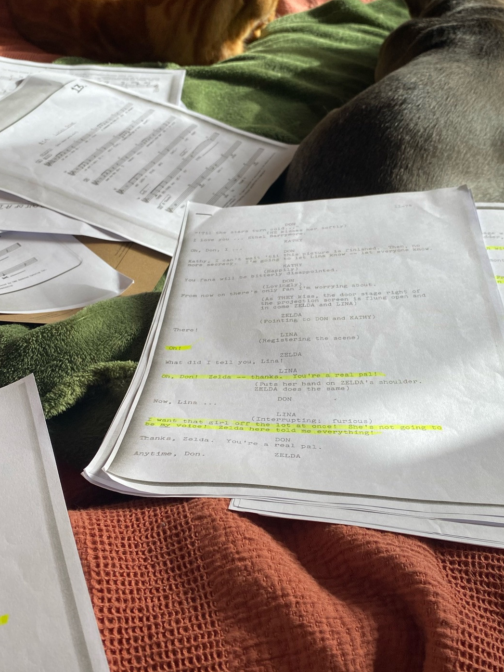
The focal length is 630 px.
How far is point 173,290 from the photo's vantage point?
0.53 m

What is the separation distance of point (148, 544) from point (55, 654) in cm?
7

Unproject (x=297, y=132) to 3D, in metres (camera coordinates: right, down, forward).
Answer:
(0.07, -0.30, 0.93)

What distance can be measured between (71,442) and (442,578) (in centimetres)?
25

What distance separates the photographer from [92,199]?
71cm

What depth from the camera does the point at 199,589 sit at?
1.09ft

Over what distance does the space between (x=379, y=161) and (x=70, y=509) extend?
19.6 inches

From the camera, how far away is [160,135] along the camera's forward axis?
2.69ft

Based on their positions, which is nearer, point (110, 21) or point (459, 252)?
point (459, 252)

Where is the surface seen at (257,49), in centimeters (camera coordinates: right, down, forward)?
(1, -52, 115)

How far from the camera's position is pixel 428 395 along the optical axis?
1.37 ft

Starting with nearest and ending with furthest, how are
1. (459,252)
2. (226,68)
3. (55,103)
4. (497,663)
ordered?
(497,663) → (459,252) → (55,103) → (226,68)

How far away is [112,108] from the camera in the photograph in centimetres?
85

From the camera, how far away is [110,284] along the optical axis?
61 cm

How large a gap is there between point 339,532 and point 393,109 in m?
0.55

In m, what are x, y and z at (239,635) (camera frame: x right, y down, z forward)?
(-0.01, 0.15, 0.31)

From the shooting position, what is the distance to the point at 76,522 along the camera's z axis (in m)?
0.36

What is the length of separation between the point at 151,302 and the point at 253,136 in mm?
404

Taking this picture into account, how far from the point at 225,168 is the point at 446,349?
438mm

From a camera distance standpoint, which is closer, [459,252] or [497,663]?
[497,663]

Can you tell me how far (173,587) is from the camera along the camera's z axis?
33cm

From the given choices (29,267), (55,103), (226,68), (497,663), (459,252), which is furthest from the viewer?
(226,68)
